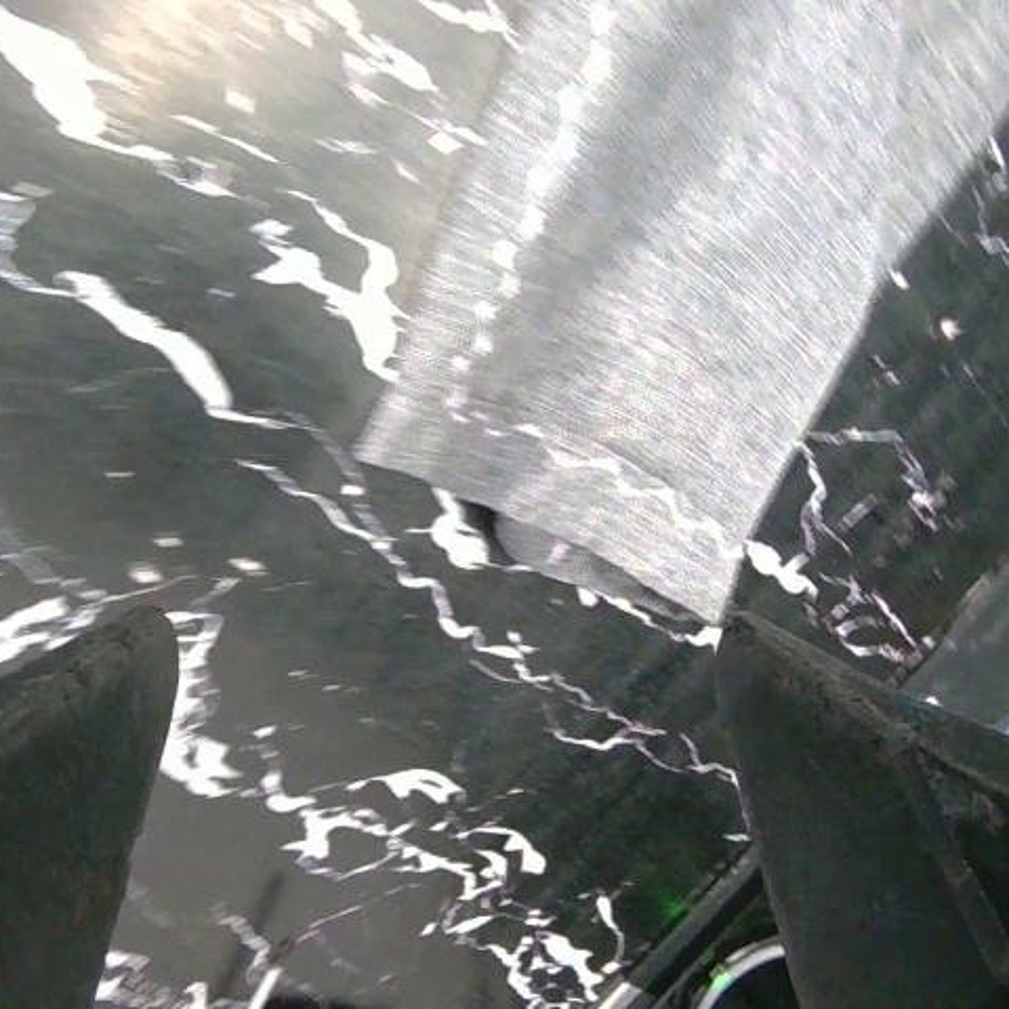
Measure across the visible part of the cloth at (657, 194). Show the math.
Real span ≈ 12.1 cm
Edges: (490, 95), (860, 316)
Span in pixels = √((860 - 490)² + (316 - 95)²) = 431 px
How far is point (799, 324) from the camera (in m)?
0.247
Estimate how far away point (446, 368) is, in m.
0.255
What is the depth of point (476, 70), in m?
0.232
